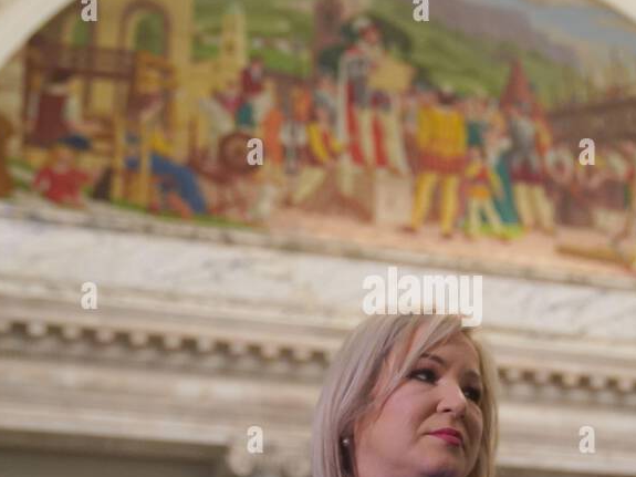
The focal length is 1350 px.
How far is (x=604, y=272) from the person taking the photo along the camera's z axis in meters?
14.5

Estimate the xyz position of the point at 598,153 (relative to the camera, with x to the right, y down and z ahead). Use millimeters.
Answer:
(3217, -979, 15342)

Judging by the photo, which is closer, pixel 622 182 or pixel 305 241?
pixel 305 241

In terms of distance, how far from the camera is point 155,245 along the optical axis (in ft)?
39.8

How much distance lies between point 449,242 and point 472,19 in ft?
9.75

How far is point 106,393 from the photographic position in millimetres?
11337

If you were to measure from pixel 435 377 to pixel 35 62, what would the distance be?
481 inches

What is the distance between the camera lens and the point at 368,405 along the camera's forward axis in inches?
94.1

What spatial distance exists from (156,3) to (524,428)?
6.01 meters

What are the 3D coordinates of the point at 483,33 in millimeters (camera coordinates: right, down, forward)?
(1906, -2339, 15548)

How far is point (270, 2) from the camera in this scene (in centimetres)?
1485

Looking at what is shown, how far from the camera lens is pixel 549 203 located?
1476 centimetres

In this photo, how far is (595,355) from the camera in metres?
12.2

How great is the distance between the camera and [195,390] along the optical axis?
1153 cm

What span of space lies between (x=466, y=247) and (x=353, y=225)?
1224 millimetres

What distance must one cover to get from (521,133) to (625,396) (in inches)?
152

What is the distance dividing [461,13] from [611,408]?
5334mm

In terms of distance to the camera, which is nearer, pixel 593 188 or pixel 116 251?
pixel 116 251

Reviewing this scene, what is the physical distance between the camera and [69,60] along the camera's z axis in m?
14.1

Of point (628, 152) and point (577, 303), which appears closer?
point (577, 303)

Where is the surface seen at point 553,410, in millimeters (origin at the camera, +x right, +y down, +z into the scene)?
(2177, 1581, 12257)
